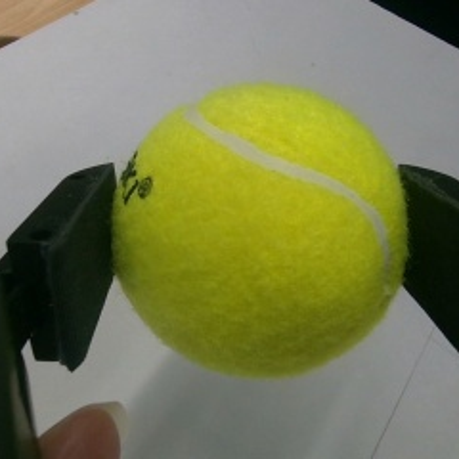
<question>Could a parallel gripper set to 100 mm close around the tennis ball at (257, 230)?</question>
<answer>Yes.</answer>
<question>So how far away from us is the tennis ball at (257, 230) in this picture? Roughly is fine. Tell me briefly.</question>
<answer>Estimated at 80 mm.</answer>
